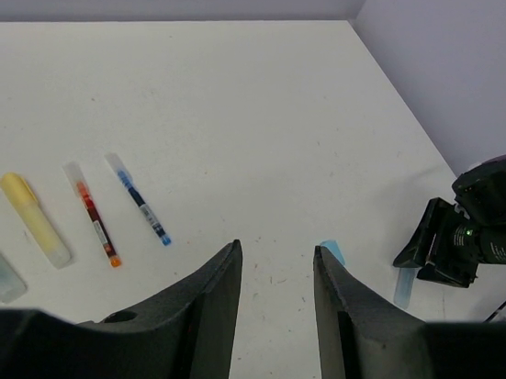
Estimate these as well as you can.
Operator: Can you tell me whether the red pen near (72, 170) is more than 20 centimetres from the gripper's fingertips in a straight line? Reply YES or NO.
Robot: YES.
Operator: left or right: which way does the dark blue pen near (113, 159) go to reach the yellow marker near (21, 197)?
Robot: Left.
